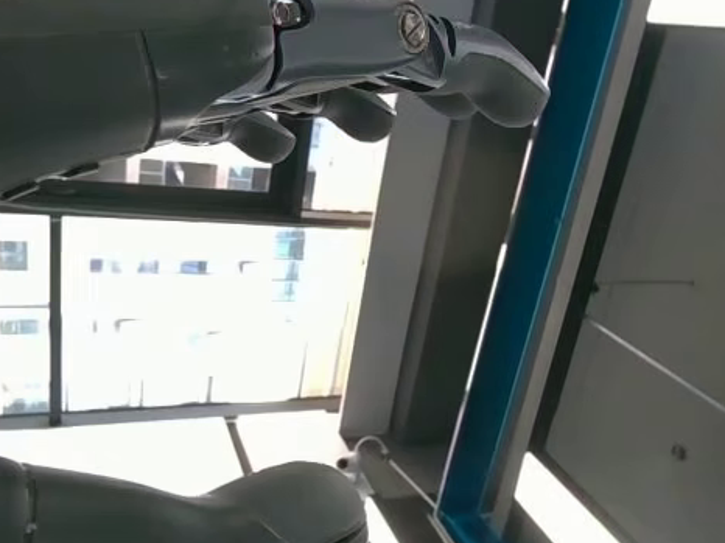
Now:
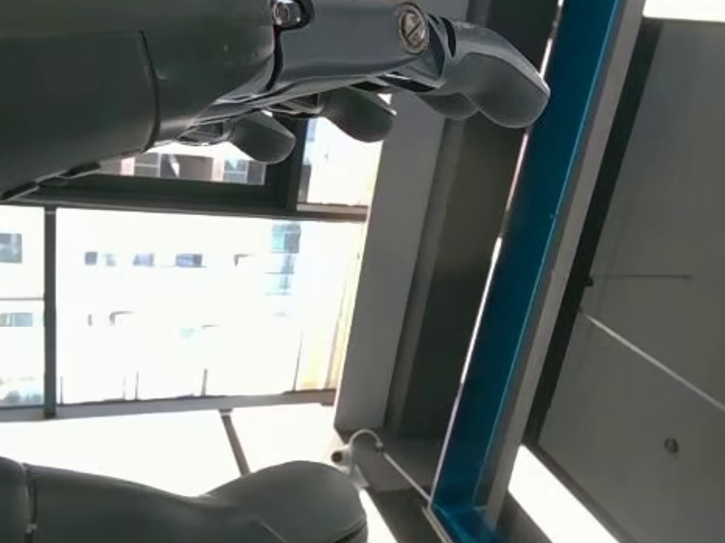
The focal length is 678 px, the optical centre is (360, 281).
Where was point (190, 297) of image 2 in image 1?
[195, 304]
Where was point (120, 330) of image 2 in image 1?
[125, 337]
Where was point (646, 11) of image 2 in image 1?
[650, 17]
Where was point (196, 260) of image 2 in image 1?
[201, 267]
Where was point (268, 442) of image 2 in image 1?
[273, 448]
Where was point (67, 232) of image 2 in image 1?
[73, 240]
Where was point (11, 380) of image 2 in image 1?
[16, 387]
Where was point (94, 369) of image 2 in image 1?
[99, 376]
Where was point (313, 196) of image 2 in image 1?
[317, 203]
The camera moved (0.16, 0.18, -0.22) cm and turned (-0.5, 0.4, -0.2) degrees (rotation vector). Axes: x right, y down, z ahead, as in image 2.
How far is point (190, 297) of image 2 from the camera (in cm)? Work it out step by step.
Same point in image 1: (195, 304)
Lens distortion: small
With the camera's turn undone = (195, 304) rotated by (0.5, -0.4, 0.2) degrees = (190, 298)
Shift in y = 298 - 297 = 1 px, too small to triangulate
Depth by eye ≈ 377.7 cm
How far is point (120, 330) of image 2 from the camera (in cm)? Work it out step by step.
Same point in image 1: (125, 337)
Lens distortion: small
With the camera's turn undone = (125, 337) rotated by (0.5, -0.4, 0.2) degrees = (120, 330)
Shift in x = 120 - 120 = 0 px, too small to triangulate
Depth by eye ≈ 373.2 cm
